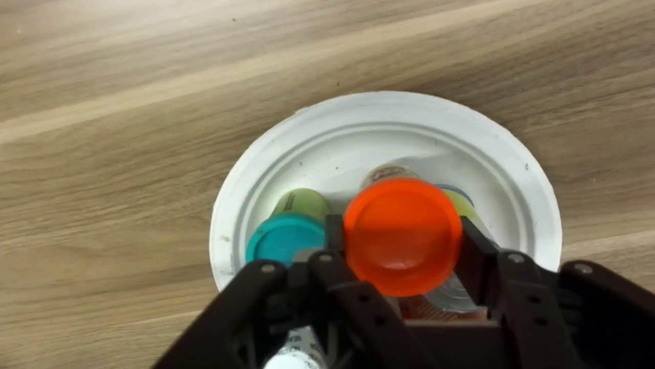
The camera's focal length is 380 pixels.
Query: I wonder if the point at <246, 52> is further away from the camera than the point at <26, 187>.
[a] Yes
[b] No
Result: [b]
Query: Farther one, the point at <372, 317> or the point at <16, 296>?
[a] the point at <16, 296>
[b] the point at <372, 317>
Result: [a]
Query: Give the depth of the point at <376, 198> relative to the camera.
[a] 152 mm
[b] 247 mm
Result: [a]
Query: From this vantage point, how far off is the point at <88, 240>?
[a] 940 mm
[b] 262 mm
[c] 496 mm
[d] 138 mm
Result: [b]
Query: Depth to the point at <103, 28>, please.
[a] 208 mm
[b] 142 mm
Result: [a]
